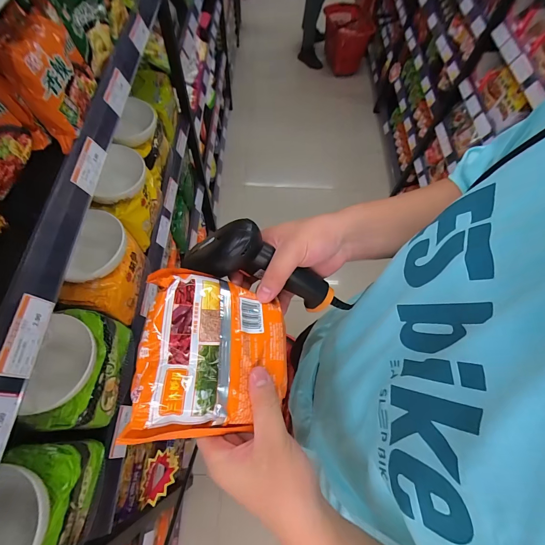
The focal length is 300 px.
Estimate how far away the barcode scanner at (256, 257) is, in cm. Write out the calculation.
Opposite edges: (190, 249), (352, 305)
Actual size ~ 19.8 cm
Size in the image = sqrt((352 - 190)**2 + (305 - 249)**2) = 171 px
Depth = focal length * actual size / size in the image = 300 * 19.8 / 171 = 34.7 cm
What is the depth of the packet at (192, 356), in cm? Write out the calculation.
Opposite edges: (184, 268), (184, 439)
Actual size ~ 16.1 cm
Size in the image = 439 - 268 = 171 px
Depth = focal length * actual size / size in the image = 300 * 16.1 / 171 = 28.2 cm
